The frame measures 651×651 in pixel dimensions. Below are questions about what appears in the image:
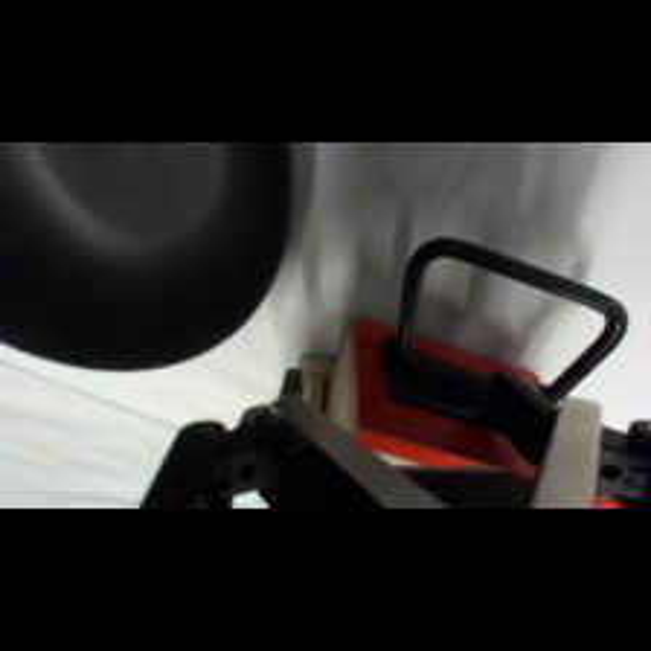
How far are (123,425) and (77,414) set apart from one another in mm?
36

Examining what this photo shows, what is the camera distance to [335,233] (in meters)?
0.19

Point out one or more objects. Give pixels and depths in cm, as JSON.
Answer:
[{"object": "drawer", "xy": [437, 390], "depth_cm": 15.7}]

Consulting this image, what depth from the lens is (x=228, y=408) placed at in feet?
0.86

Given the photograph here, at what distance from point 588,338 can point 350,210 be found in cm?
16.1

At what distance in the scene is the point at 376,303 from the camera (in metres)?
0.21

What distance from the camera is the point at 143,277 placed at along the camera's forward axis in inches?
7.70

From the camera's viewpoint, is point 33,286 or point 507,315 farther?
point 507,315

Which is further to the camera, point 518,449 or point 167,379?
point 167,379

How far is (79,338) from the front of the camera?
170 mm

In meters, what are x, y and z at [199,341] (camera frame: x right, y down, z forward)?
(-0.059, 0.005, 0.163)

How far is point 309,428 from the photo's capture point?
0.305 ft

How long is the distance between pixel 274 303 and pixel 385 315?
0.07m

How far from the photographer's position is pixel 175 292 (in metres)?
0.19

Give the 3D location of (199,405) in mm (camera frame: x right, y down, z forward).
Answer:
(-95, 56, 262)

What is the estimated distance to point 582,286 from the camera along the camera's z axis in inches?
5.87

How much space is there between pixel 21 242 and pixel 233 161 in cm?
11.5

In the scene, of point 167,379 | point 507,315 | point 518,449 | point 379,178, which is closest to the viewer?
point 518,449
